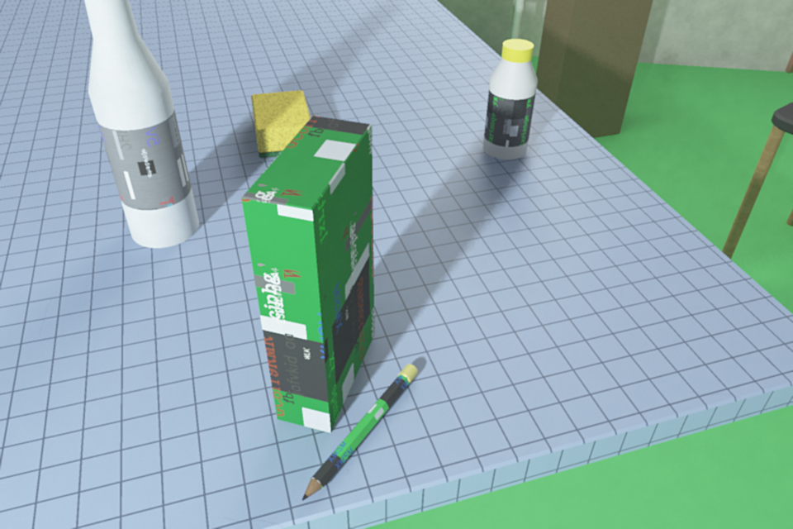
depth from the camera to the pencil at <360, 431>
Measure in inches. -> The camera is 16.5 inches from the pencil at <360, 431>.
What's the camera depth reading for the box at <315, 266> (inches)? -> 13.4 inches or so.
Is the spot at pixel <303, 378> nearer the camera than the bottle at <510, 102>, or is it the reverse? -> The spot at pixel <303, 378> is nearer.
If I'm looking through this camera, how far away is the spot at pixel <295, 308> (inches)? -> It's roughly 14.4 inches from the lens.
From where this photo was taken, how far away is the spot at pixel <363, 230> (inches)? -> Maybe 16.3 inches.
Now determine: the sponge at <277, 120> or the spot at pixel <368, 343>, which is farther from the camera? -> The sponge at <277, 120> is more distant.
